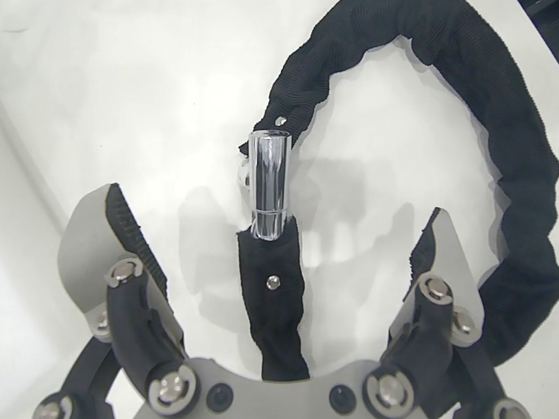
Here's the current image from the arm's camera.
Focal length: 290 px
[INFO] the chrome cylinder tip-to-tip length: 0.050 meters
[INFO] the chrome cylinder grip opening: 0.018 meters
